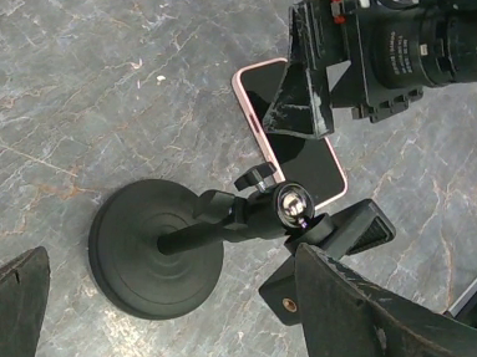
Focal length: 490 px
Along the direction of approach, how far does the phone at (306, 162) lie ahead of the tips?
246 mm.
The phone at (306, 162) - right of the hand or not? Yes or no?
Yes.
